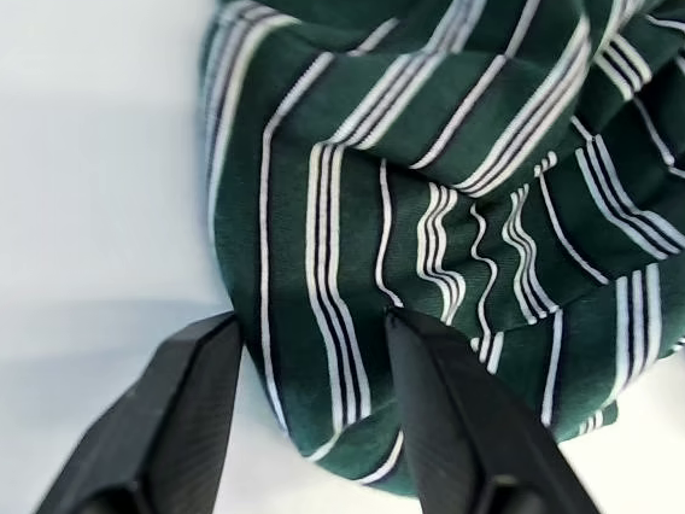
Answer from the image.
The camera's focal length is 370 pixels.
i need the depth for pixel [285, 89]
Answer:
9.8 cm
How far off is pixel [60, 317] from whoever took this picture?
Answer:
8.7 cm
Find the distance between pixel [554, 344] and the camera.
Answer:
12.1 cm
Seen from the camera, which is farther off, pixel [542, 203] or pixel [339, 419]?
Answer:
pixel [542, 203]
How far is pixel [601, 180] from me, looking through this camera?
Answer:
14.9 cm
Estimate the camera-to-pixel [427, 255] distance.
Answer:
11.9 cm
